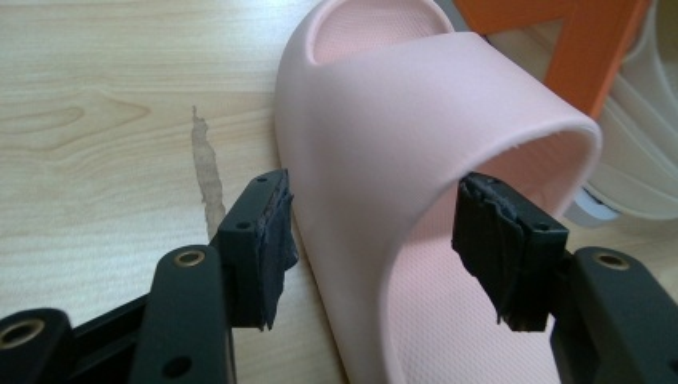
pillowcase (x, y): No pillowcase in this image
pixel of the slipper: [416, 160]
